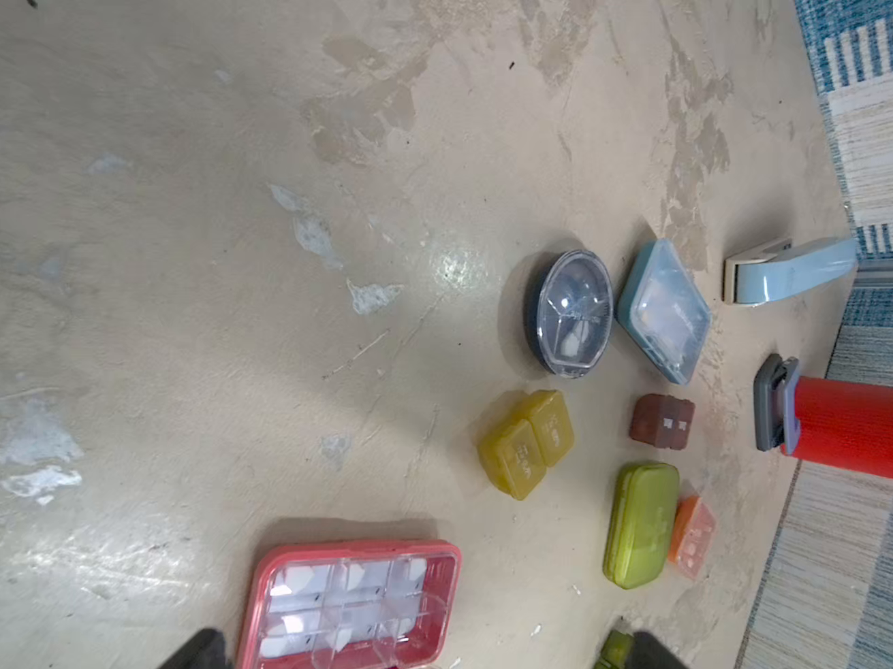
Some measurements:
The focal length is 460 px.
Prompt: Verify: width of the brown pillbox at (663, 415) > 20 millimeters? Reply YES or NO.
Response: YES

